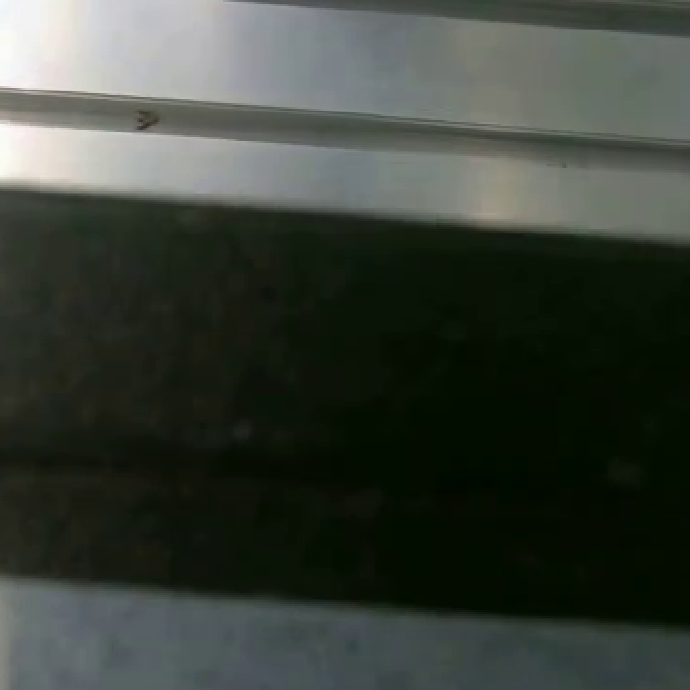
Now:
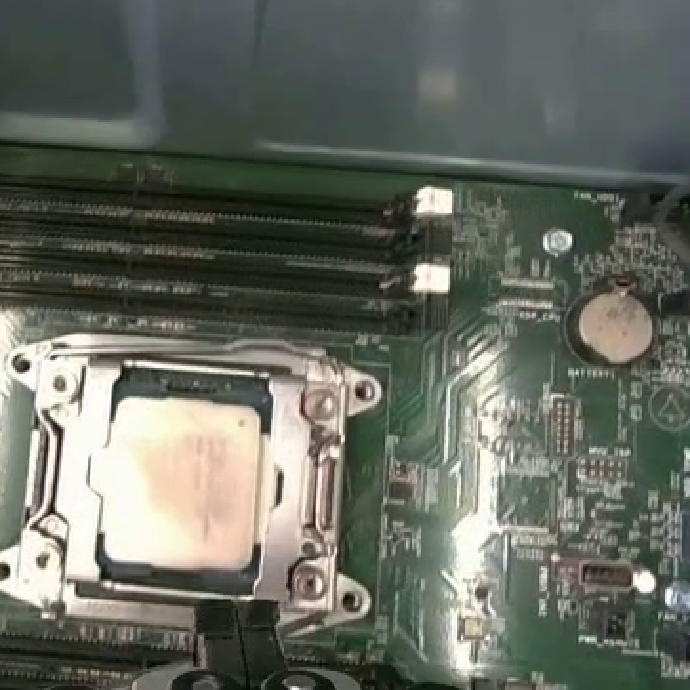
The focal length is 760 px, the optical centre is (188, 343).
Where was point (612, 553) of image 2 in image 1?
out of view
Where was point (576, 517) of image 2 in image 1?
out of view
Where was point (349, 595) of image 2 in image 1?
out of view
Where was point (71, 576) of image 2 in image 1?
out of view
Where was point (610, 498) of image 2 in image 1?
out of view
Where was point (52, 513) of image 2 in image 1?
out of view
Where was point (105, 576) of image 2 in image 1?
out of view
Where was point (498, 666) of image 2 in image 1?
out of view
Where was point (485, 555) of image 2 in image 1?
out of view
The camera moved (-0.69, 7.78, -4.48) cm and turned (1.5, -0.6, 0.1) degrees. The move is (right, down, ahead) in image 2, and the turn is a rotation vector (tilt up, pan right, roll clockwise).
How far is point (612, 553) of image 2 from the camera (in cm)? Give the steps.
Match in image 1: out of view, so can't triangulate
Estimated depth ≈ 20.1 cm
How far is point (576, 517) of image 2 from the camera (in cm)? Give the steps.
Match in image 1: out of view, so can't triangulate
Estimated depth ≈ 20.3 cm
